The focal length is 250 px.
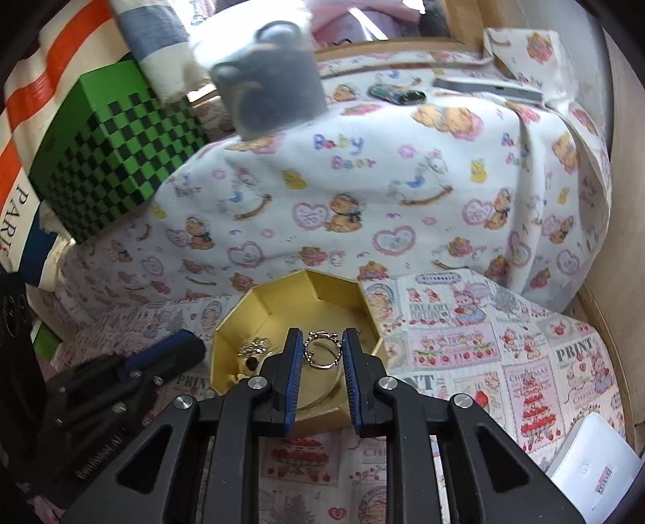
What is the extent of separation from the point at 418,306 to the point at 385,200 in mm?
89

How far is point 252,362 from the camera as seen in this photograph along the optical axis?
0.186 metres

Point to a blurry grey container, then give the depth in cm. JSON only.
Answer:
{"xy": [270, 92], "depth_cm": 13.4}

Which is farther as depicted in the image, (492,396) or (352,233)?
(352,233)

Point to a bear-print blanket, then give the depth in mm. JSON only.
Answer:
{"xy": [363, 193], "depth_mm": 166}

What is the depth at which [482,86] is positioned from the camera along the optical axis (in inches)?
4.76

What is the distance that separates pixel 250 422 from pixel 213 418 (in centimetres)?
1.4

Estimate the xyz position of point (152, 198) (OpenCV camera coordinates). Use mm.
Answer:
(-151, -65, 175)

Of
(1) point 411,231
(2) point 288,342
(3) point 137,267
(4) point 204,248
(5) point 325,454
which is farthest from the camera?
(3) point 137,267

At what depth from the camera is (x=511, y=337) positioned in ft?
0.505

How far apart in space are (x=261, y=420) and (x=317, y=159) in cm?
14.5

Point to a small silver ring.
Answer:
[321,350]

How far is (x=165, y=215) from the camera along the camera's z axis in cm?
18.9

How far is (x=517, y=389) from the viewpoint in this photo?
0.122 metres

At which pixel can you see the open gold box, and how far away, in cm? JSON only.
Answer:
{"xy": [258, 302], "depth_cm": 21.2}

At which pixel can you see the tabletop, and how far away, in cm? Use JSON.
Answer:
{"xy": [464, 355], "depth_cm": 15.2}

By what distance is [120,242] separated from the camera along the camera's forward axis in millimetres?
215

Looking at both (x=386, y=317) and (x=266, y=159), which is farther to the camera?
(x=386, y=317)

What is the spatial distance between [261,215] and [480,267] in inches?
8.10

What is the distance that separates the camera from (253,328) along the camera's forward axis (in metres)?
0.212

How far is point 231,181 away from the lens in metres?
0.167

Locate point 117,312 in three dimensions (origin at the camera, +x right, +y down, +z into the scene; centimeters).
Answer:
(-35.5, 7.0, 31.4)
